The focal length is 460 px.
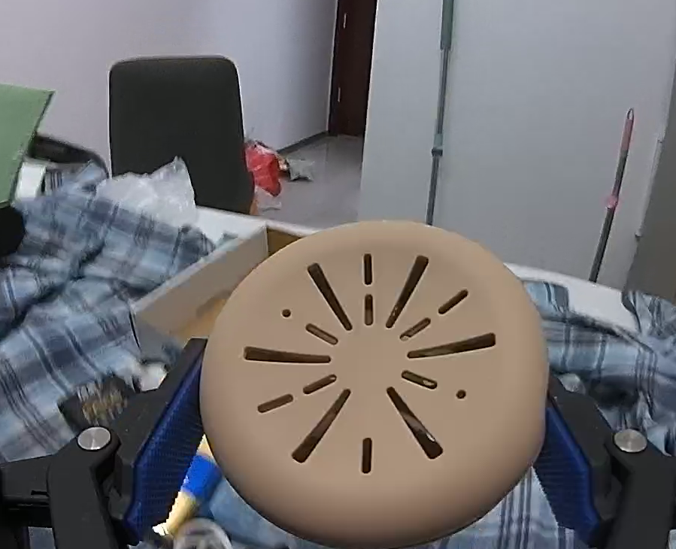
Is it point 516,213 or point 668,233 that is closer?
point 668,233

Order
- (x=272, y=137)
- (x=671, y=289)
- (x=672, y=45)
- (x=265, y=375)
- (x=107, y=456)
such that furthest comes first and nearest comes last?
(x=272, y=137) → (x=672, y=45) → (x=671, y=289) → (x=265, y=375) → (x=107, y=456)

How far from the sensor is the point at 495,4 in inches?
44.88

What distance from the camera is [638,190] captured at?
1200 millimetres

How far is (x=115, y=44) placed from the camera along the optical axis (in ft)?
5.761

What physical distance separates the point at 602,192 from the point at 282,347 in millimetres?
1439

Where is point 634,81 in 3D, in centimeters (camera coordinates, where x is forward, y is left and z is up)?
(107.0, -87.6, 54.7)

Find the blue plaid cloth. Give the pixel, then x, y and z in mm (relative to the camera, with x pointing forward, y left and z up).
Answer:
(6, 347), at (304, 270, -67)

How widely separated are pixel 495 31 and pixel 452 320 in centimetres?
137.1

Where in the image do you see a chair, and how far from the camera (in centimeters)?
(179,128), 108.7 centimeters

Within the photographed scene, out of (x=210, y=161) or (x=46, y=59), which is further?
(x=46, y=59)

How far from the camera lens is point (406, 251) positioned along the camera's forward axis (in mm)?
110

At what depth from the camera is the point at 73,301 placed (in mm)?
373

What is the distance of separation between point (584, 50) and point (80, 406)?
1422 mm

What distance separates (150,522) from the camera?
0.224 ft

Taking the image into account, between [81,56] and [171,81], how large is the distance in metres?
1.007

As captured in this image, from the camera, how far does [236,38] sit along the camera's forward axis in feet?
8.523

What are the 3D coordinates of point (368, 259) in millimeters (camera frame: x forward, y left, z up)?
(111, -7, 4)

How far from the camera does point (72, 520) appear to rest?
55mm
